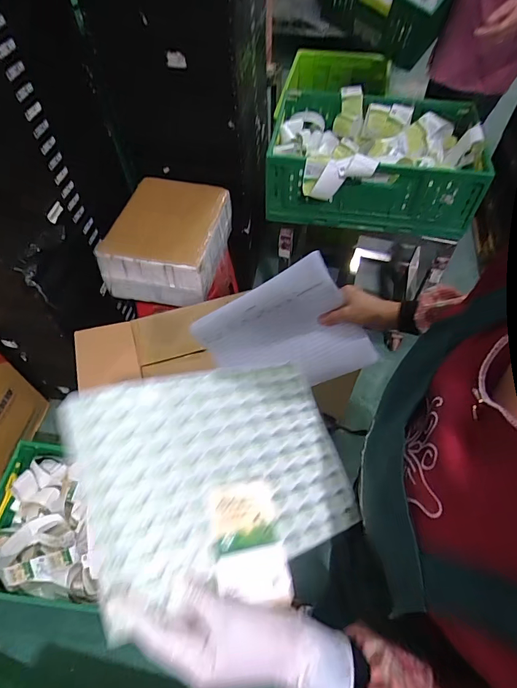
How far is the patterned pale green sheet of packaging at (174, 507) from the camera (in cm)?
39.7
